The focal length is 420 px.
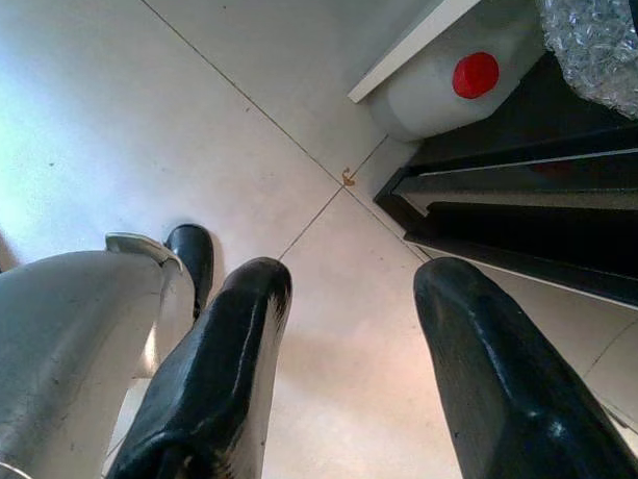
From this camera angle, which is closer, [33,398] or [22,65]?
[33,398]

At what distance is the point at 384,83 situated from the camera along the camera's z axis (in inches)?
21.90

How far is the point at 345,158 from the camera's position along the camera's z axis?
25.78 inches

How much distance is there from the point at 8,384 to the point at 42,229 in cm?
56.1

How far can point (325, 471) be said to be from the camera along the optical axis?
2.269ft

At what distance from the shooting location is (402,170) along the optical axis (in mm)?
654

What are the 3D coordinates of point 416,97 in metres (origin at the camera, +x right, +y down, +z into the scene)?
(0.122, -0.179, 0.523)

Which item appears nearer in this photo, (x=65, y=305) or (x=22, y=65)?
(x=65, y=305)

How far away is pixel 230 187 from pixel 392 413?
0.458 m

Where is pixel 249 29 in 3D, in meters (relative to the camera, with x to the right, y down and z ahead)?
(-0.102, -0.306, 0.602)

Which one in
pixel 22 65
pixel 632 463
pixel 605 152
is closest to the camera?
pixel 632 463

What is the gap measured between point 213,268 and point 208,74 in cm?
28.5

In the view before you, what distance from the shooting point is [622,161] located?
26.8 centimetres

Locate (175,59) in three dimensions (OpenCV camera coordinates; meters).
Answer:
(-0.205, -0.256, 0.588)

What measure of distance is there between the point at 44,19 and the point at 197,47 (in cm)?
19.9

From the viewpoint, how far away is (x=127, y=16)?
569 mm

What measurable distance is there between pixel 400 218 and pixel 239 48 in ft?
1.151

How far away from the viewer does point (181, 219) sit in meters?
0.620

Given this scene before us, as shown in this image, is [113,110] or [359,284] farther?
[359,284]

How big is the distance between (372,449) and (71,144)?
664 mm

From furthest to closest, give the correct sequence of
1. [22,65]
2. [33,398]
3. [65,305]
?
[22,65]
[65,305]
[33,398]

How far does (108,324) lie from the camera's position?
0.165m

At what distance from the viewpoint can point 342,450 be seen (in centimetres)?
69.4
